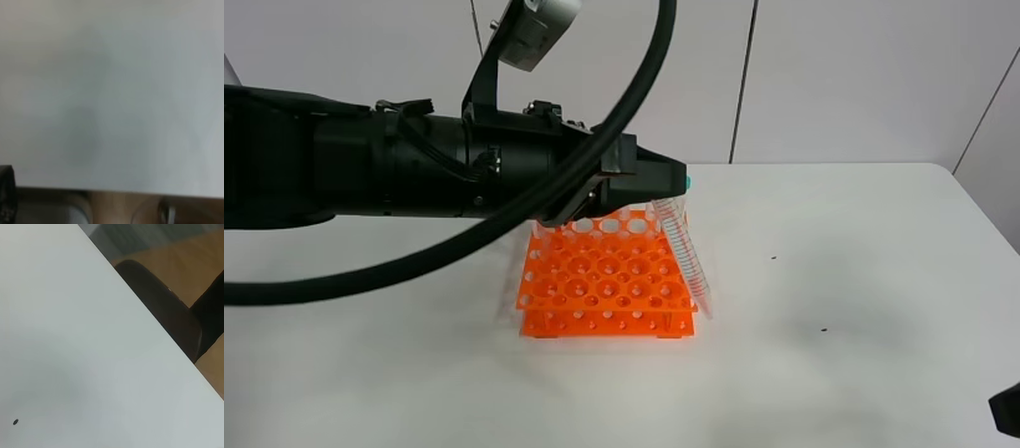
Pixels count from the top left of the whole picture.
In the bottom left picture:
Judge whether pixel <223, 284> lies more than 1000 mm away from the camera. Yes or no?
yes
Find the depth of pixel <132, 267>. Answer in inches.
48.4 in
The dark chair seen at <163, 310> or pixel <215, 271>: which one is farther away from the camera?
pixel <215, 271>
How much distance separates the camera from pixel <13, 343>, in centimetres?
51.2 cm
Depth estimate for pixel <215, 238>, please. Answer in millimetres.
3029 mm
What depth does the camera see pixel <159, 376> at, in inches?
24.8 in
